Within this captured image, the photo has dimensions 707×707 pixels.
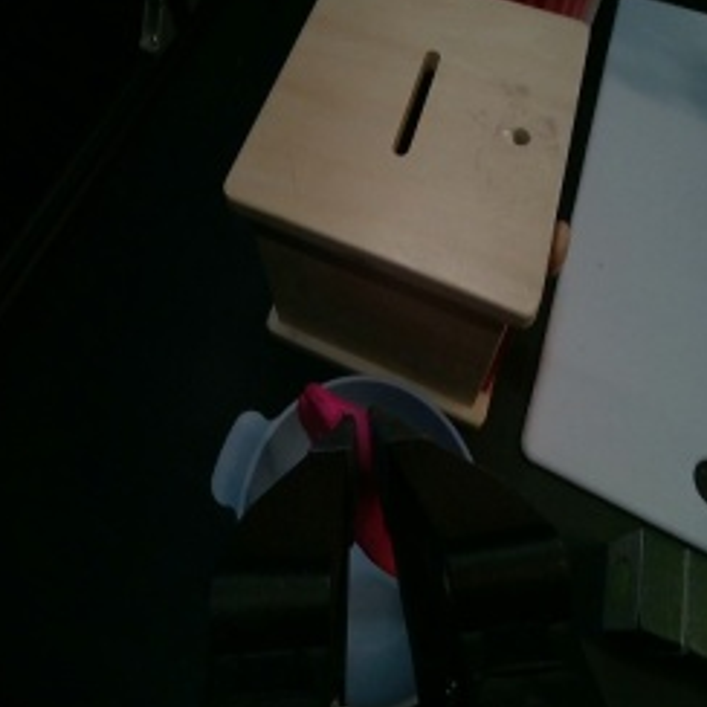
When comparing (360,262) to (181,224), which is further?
(181,224)

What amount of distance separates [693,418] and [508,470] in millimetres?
128

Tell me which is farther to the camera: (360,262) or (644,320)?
(644,320)

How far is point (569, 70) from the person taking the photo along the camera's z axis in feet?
0.845

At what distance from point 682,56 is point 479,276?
36.7 centimetres

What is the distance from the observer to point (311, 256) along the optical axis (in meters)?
0.248

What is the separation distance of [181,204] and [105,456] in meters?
0.169

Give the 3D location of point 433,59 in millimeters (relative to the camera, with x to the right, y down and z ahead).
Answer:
(48, -133, 273)

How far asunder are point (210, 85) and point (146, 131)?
0.227 ft

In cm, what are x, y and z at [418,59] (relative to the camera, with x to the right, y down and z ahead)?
(3.9, -13.1, 26.7)

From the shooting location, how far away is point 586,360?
0.315 m

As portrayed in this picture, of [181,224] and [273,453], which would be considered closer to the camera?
[273,453]

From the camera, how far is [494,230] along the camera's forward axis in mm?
221

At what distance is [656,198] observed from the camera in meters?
0.362

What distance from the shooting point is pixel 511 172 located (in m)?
0.233

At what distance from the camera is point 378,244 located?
0.222 m

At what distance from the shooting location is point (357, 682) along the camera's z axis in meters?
0.244

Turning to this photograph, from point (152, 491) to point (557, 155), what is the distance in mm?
291

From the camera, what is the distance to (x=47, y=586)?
0.284 metres

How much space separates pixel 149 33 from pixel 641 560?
50.4 cm

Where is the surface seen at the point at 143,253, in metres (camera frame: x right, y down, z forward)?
(-0.173, -0.062, 0.371)
